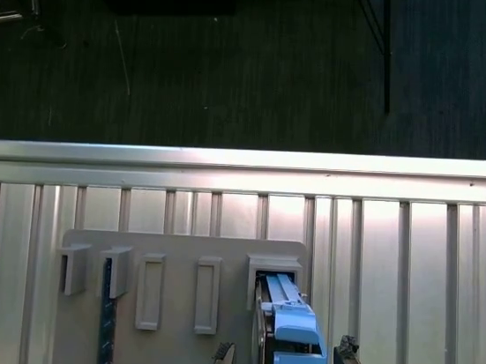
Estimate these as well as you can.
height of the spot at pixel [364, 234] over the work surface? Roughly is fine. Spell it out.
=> Zero millimetres
